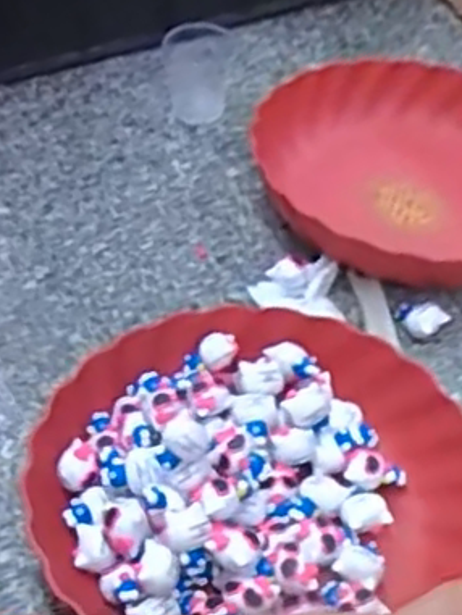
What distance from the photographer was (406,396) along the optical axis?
1.912 ft

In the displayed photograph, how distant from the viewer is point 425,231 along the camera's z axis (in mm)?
744

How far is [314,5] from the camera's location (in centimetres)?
97.6

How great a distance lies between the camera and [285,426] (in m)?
0.56

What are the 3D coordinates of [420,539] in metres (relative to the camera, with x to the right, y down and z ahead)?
(0.107, 0.132, 0.537)

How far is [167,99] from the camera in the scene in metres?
0.85

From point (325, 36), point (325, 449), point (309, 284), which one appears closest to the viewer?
point (325, 449)

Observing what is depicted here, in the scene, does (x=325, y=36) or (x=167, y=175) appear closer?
(x=167, y=175)

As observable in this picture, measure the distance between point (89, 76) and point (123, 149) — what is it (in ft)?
0.36

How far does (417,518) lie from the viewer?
55.0 cm

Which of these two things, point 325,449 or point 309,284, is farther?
point 309,284

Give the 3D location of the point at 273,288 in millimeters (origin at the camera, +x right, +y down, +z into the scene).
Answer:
(30, -13, 680)

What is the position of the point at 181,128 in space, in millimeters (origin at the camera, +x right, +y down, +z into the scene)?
(-42, -148, 820)

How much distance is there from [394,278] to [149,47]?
356 mm

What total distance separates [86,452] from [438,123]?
1.484 feet

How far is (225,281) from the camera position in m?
0.70

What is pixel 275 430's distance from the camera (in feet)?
1.82

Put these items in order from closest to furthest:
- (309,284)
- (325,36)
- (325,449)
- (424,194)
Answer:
1. (325,449)
2. (309,284)
3. (424,194)
4. (325,36)

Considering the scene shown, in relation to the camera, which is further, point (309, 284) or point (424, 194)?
point (424, 194)

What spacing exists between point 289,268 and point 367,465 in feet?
0.58

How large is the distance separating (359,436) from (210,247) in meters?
0.21

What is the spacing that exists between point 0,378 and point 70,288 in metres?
0.10

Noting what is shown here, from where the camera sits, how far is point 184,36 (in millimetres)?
904
